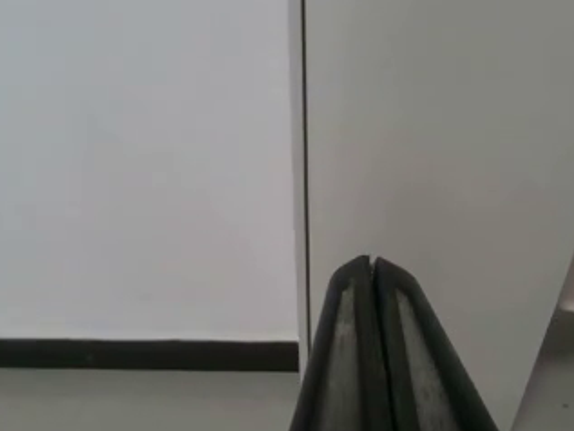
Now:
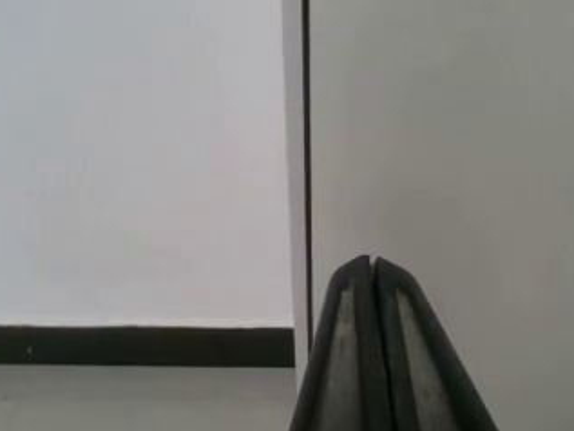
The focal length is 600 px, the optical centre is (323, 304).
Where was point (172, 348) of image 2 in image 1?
[204, 357]
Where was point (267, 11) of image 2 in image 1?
[282, 125]
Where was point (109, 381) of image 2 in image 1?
[154, 382]
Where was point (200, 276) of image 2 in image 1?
[227, 302]
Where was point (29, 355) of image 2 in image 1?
[91, 362]
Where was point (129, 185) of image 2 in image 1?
[177, 238]
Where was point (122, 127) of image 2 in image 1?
[175, 199]
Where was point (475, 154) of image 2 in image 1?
[409, 257]
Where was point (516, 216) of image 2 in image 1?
[437, 289]
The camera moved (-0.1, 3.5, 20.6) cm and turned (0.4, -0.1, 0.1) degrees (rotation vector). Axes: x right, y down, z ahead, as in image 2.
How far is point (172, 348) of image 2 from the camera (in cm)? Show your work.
Same point in image 1: (204, 357)
Lens distortion: small
Corrected for the turn = (204, 357) rotated by (-0.4, 0.1, -0.1) degrees = (205, 361)
Parallax in x = 205 − 172 = 33 px
Pixels from centre = 205 − 323 = -118 px
Depth = (focal length × move right − pixels from centre × move ahead) ÷ parallax = (600 × (-0.1) − (-118) × 20.6) ÷ 33 = (-60 − (-2430.8)) ÷ 33 = 2370.8 ÷ 33 = 71.8 cm
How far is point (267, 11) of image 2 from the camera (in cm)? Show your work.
Same point in image 1: (282, 125)
Lens distortion: small
Corrected for the turn = (282, 125) rotated by (-0.4, 0.1, -0.1) degrees = (283, 130)
Parallax in y = 130 − 11 = 119 px
Pixels from centre = 130 − 304 = -174 px
Depth = (focal length × move down − pixels from centre × move ahead) ÷ parallax = (600 × 3.5 − (-174) × 20.6) ÷ 119 = (2100 − (-3584.4)) ÷ 119 = 5684.4 ÷ 119 = 47.8 cm
